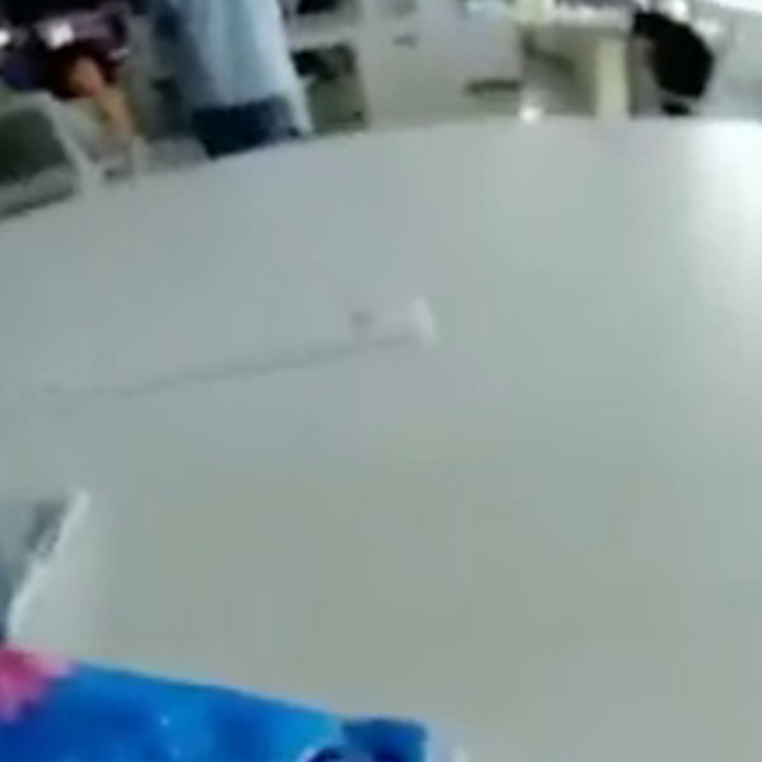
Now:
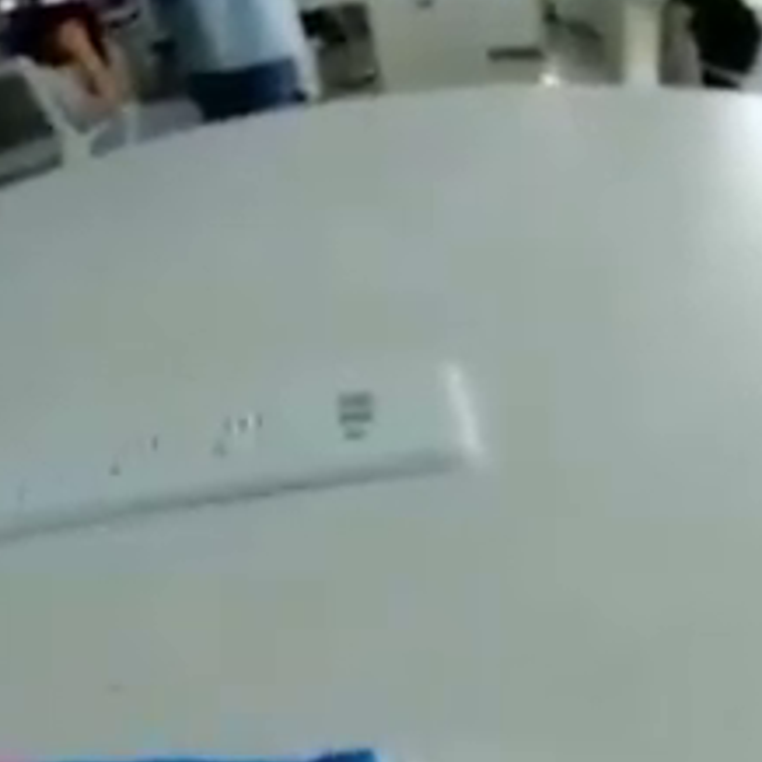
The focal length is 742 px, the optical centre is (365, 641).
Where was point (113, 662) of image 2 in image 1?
[225, 435]
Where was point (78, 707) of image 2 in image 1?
[205, 456]
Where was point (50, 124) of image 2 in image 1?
[66, 155]
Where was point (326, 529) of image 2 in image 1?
[347, 372]
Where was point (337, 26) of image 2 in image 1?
[326, 64]
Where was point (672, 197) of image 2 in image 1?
[582, 198]
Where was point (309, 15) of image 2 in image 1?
[300, 55]
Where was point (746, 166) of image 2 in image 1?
[646, 174]
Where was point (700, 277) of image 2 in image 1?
[588, 246]
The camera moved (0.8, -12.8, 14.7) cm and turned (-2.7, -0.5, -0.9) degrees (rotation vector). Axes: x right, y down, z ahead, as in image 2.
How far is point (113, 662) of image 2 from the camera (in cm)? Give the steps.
Same point in image 1: (225, 435)
Lens distortion: too large to triangulate
Estimated depth ~ 20.9 cm
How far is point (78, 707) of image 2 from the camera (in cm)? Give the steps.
Same point in image 1: (205, 456)
Lens distortion: too large to triangulate
Estimated depth ~ 20.2 cm
